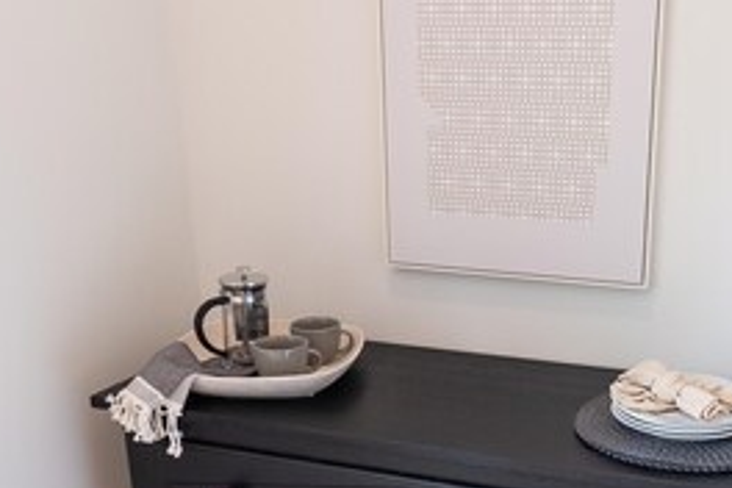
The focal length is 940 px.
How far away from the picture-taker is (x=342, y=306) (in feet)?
6.33

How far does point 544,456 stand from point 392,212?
647 millimetres

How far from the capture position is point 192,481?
5.26ft

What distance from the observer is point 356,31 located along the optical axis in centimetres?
181

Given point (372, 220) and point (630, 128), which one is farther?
point (372, 220)

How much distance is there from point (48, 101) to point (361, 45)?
54 centimetres

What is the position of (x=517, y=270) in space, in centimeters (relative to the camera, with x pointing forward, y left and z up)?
(172, -28, -5)

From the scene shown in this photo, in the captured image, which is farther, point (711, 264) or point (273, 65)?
point (273, 65)

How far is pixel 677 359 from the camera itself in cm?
162

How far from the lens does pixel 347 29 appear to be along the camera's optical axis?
1.82m

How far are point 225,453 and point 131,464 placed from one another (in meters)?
0.20

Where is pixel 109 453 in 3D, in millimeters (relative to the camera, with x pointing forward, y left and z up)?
(1863, 486, -408)

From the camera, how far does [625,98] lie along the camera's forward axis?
5.17 feet

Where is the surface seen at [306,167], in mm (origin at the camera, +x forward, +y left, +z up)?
(1910, 108, 143)

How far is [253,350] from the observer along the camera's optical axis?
1.62 meters

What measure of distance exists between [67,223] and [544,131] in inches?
33.4

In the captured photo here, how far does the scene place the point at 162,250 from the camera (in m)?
1.97

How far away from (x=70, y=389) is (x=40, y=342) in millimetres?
115

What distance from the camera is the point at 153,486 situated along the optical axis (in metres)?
1.65

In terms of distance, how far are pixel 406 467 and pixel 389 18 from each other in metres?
0.81
